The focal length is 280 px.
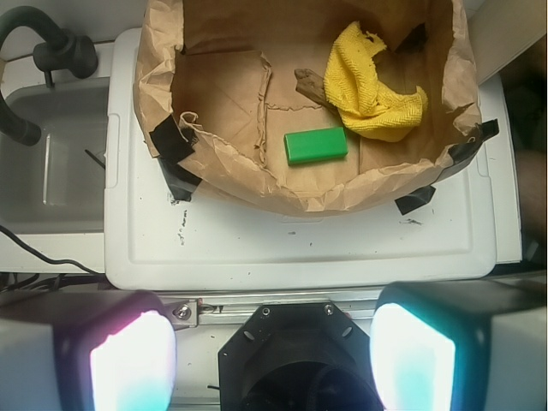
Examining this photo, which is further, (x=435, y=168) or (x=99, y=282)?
(x=99, y=282)

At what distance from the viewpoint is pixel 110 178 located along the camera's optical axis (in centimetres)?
29.9

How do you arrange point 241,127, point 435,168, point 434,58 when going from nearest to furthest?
1. point 435,168
2. point 434,58
3. point 241,127

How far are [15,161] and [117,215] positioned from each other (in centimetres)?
20.1

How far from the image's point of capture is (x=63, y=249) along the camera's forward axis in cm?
31.6

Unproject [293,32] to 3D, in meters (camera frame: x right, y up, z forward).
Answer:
(0.036, 0.192, 0.297)

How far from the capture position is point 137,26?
318 mm

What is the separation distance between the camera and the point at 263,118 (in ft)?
0.978

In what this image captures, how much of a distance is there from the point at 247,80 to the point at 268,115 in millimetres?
46

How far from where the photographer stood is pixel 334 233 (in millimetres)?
290

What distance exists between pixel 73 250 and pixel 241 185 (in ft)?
0.840

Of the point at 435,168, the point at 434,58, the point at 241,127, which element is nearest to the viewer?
the point at 435,168

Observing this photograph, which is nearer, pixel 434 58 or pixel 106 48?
pixel 434 58

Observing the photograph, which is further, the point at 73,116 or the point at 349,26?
the point at 73,116

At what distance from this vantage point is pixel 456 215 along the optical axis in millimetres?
290

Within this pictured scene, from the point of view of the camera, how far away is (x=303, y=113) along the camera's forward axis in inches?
11.98

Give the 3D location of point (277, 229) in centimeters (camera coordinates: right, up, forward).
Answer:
(1.8, -2.0, 29.2)

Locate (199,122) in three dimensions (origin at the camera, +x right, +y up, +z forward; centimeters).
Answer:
(-6.6, 9.5, 30.4)

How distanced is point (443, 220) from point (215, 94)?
0.914 feet

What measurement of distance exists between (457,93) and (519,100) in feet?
0.707

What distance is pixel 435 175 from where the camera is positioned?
177mm

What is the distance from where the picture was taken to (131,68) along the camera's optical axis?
0.310 m

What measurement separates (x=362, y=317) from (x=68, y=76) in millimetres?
440
